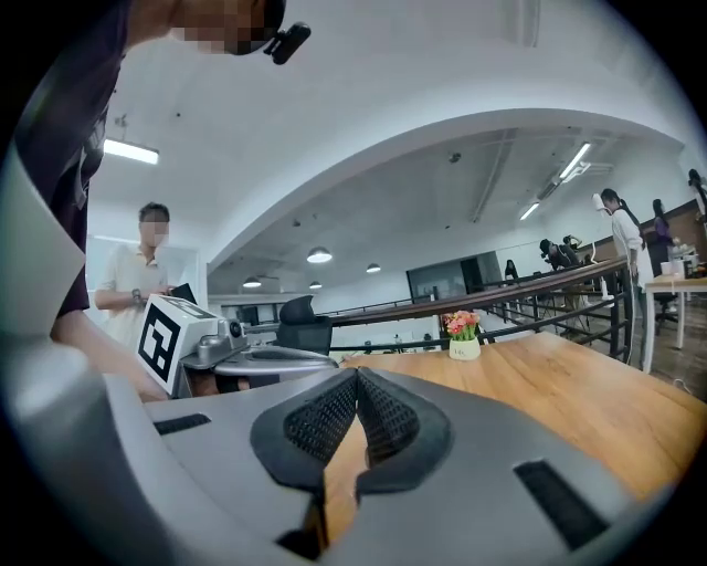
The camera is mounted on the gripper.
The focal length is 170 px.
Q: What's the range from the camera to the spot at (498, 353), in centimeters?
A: 55.4 centimeters
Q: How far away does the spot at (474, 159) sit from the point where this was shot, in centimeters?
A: 271.4 centimeters
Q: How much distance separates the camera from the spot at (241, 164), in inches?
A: 89.4 inches
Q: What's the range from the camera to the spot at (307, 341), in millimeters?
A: 1081 millimeters
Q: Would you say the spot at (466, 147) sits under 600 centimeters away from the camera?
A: yes
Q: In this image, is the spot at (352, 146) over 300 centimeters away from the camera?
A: no
